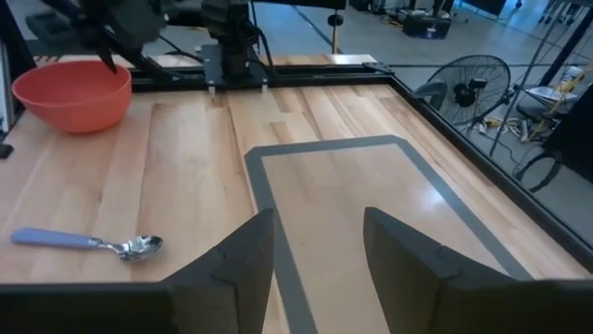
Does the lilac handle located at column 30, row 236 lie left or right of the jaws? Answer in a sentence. For the lilac handle located at column 30, row 236, it's left.
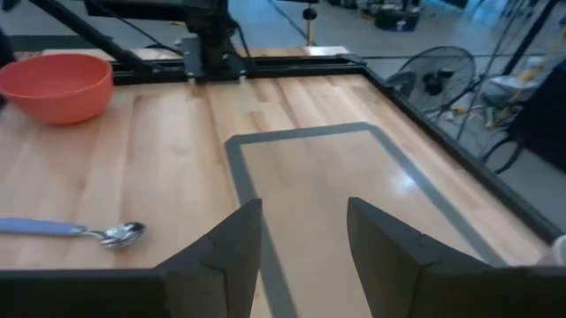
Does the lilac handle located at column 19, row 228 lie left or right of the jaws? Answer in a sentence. For the lilac handle located at column 19, row 228, it's left.
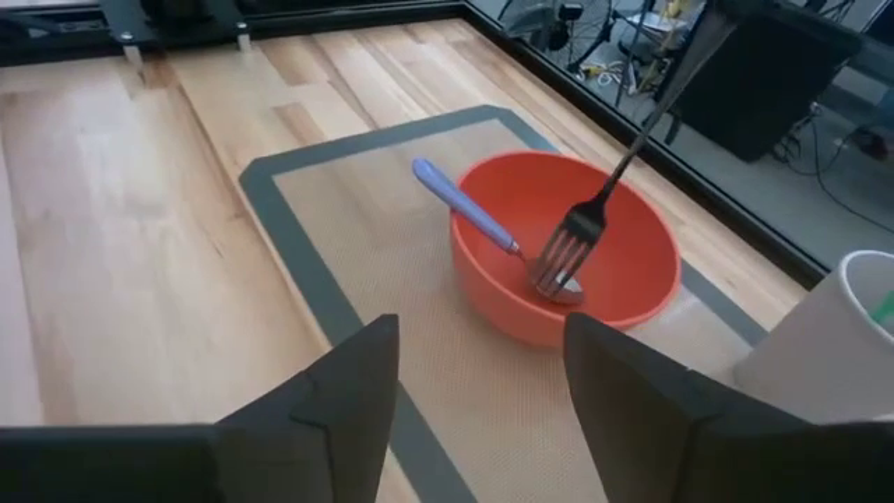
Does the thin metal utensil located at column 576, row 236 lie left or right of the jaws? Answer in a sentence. For the thin metal utensil located at column 576, row 236, it's right.
